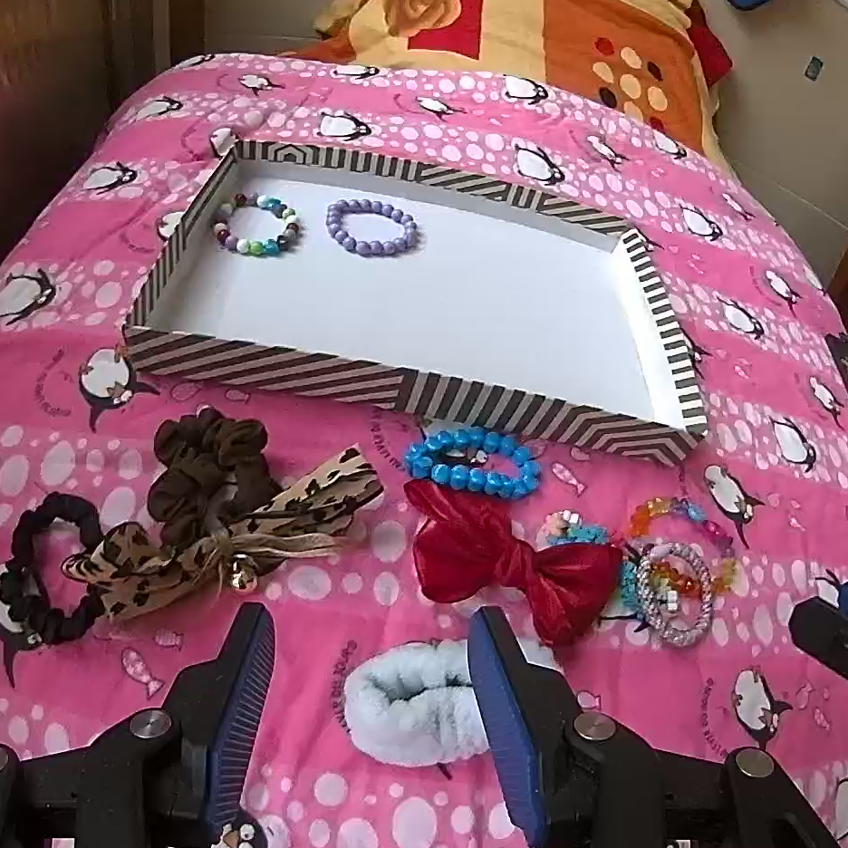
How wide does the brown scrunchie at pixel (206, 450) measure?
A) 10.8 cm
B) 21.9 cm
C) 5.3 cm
C)

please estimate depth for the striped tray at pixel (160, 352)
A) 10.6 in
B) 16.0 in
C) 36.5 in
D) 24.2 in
A)

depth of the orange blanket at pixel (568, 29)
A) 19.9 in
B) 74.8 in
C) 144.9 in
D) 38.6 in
A)

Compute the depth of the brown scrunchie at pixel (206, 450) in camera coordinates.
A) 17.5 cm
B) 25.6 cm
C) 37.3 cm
B)

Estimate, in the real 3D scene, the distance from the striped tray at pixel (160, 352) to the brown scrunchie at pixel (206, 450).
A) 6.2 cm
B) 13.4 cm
A)

